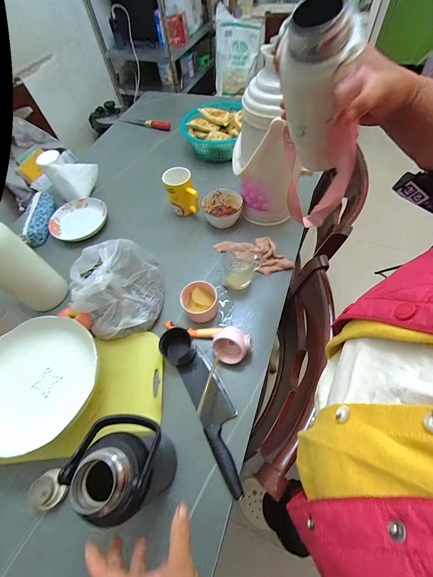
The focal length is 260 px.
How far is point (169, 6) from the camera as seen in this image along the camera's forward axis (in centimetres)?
134.8

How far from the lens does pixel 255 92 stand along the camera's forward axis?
1.647 feet

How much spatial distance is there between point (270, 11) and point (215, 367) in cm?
186.1

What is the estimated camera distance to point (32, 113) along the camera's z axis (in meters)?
1.201

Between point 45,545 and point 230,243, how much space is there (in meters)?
0.696

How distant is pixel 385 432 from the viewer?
0.192 m

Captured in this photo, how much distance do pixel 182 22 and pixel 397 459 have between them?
6.387 feet

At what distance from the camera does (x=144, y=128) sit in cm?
104.8

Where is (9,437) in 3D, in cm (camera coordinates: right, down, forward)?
(-35.3, 25.4, 43.5)

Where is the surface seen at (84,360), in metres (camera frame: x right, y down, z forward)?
(-0.266, 0.146, 0.514)

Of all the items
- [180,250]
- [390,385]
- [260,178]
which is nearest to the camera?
[390,385]

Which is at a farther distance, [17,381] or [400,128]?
[17,381]

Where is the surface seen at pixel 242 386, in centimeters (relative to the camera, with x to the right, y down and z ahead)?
(5.3, 19.8, 51.7)

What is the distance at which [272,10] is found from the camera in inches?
53.94

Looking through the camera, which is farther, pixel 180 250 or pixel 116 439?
pixel 180 250

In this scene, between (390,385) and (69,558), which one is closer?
(390,385)

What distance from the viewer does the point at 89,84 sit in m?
1.469

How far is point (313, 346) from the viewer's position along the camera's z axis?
0.540 meters

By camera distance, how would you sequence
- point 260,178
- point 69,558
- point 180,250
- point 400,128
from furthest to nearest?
point 180,250, point 260,178, point 69,558, point 400,128

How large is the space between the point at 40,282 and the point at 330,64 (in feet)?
2.161

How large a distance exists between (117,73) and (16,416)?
6.196ft

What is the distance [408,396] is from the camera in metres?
0.192

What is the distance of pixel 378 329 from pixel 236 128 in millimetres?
833
